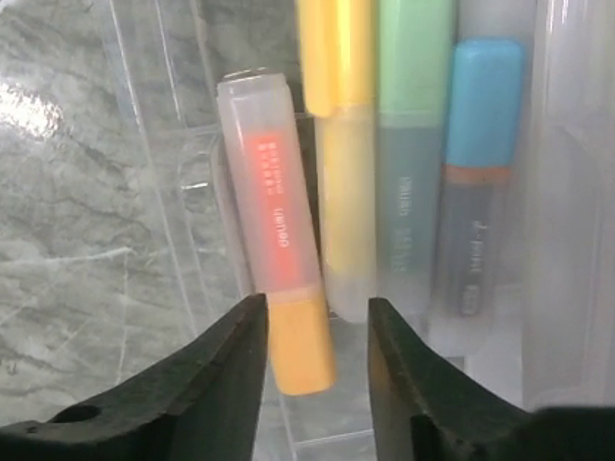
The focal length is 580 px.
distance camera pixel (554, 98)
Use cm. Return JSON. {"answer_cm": 13.7}
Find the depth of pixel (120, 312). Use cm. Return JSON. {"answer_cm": 23.0}
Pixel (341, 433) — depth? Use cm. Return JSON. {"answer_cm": 26.1}
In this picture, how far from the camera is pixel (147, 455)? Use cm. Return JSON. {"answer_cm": 6.4}
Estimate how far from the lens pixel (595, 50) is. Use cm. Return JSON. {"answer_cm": 12.7}
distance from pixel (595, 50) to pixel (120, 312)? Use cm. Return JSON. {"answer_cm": 18.7}
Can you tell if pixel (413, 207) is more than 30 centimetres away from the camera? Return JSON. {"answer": false}
